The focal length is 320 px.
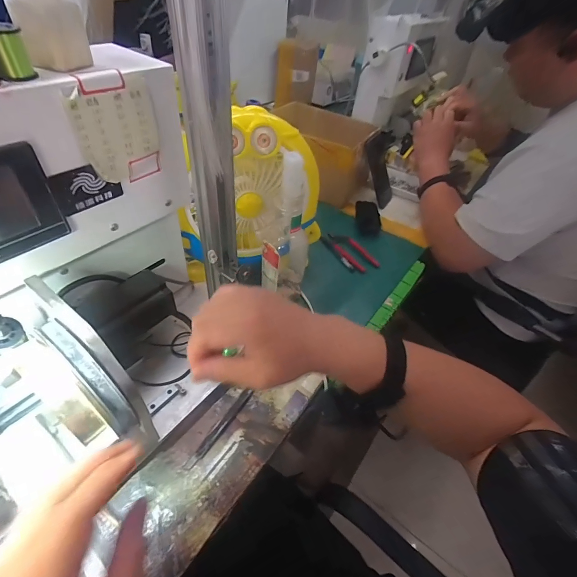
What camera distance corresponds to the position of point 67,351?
9.61 inches

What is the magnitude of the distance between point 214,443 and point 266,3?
4.159 feet

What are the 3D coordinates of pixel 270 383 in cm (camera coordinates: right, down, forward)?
(-1.5, 7.9, 27.0)

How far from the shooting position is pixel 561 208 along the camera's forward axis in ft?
2.15

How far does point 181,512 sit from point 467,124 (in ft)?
3.33

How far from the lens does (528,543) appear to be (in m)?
0.25

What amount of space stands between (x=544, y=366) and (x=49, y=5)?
42.97 inches

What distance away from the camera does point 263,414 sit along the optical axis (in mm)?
424

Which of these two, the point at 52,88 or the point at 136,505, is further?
the point at 52,88

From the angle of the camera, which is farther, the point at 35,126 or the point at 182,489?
the point at 182,489

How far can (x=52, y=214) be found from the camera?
11.28 inches

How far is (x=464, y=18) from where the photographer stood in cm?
62.1

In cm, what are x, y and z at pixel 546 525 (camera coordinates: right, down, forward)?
(19.3, 17.7, 24.2)

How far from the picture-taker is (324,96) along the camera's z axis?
129.5 cm

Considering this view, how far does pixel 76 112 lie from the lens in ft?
0.86

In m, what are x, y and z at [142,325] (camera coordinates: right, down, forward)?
(-0.183, 0.046, 0.406)

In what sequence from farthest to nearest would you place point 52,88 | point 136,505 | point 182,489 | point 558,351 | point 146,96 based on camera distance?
point 558,351 → point 182,489 → point 146,96 → point 52,88 → point 136,505

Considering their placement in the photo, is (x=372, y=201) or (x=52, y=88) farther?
(x=372, y=201)

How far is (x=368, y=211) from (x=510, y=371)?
25.17 inches

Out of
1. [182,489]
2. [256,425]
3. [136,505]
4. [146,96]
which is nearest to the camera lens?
[136,505]

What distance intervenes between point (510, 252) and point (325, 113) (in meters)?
0.55

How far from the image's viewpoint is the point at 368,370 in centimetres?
30.2

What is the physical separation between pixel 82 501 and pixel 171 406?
0.22 meters
